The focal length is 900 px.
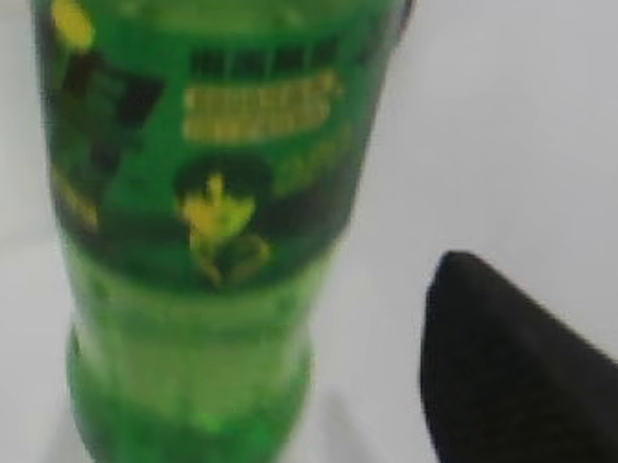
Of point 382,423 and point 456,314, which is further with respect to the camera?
point 382,423

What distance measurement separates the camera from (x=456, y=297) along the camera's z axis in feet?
0.37

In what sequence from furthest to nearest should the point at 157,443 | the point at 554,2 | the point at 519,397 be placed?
the point at 554,2 → the point at 157,443 → the point at 519,397

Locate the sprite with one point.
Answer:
(220,142)

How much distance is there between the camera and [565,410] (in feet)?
0.29

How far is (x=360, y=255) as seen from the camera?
23.7 centimetres

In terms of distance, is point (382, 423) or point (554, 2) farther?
point (554, 2)

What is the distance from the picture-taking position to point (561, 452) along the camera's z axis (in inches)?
3.50

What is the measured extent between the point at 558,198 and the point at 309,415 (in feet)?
0.33

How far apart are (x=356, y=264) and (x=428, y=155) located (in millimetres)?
47

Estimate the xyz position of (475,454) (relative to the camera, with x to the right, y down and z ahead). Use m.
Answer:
(0.018, 0.025, 0.109)

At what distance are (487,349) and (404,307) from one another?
0.407 feet

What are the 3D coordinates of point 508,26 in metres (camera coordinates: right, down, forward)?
(0.066, -0.069, 0.308)

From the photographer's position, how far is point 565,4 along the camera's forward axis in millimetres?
320

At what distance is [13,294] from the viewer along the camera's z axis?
0.22 m

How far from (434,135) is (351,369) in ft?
0.28

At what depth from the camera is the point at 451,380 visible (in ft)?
0.38

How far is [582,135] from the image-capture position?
0.904 feet
